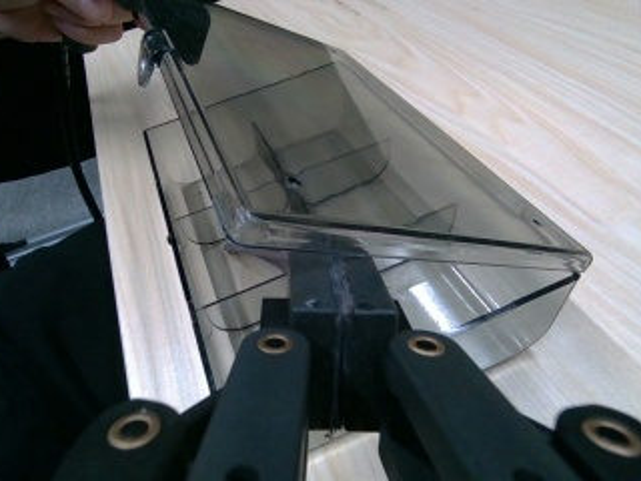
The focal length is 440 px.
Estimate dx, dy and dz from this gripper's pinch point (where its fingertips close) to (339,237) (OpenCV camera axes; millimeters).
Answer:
(5, -7, -18)

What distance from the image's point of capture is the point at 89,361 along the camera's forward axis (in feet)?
0.995

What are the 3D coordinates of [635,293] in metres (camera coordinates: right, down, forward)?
(0.128, 0.022, 0.189)

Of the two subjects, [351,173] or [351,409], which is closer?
[351,409]

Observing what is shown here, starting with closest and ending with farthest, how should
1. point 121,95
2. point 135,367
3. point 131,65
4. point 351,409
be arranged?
point 351,409 < point 135,367 < point 121,95 < point 131,65

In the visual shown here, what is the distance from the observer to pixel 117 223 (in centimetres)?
25.3

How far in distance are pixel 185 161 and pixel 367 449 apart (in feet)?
0.585

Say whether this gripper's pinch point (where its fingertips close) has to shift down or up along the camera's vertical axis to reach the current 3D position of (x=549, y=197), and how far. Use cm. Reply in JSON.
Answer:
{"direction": "up", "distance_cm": 2.8}

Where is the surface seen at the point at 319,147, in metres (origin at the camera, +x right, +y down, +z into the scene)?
(-0.001, -0.058, 0.273)

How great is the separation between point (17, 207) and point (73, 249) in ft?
4.049

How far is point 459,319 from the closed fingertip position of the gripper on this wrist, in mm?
98

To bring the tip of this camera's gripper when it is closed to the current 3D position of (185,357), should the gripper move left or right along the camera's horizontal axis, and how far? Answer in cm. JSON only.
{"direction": "left", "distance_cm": 5.9}

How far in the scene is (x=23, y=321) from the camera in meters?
0.302

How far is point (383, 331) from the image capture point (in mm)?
77

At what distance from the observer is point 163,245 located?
9.32 inches

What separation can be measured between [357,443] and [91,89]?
37.9 centimetres

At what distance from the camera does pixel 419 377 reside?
6.4 centimetres

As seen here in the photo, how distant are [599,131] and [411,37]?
6.82 inches

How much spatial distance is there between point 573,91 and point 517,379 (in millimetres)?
209

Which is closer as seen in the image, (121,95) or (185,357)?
(185,357)

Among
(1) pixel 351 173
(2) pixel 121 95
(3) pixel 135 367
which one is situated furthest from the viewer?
(2) pixel 121 95

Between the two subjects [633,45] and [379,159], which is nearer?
[379,159]

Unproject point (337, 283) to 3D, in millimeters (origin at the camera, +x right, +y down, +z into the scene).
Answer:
(3, 8, 85)

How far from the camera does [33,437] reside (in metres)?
0.255

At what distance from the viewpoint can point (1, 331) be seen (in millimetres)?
292

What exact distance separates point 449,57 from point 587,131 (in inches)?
4.78

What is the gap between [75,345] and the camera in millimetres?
306
